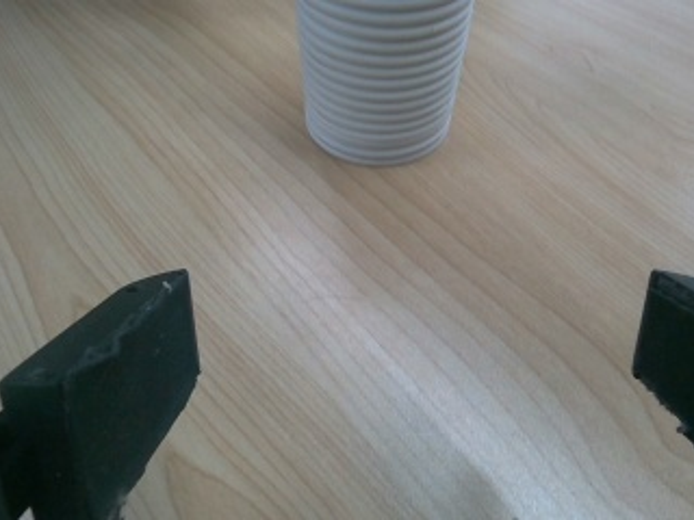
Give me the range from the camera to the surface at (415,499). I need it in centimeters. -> 14 cm
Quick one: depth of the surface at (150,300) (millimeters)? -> 78 mm
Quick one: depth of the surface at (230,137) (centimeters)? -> 23 cm
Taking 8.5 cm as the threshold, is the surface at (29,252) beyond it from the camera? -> yep
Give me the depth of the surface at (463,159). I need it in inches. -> 9 in
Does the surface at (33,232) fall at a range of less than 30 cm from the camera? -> yep
